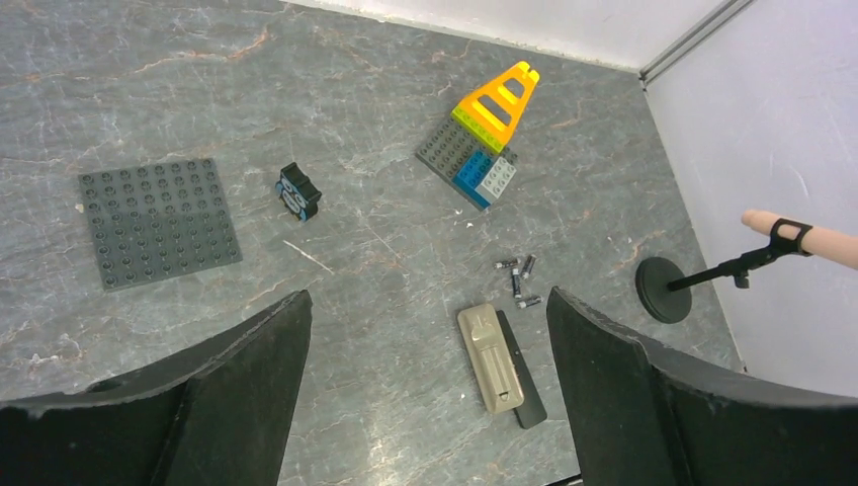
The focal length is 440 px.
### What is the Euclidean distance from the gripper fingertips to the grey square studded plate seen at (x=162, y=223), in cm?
Roughly 42.7 centimeters

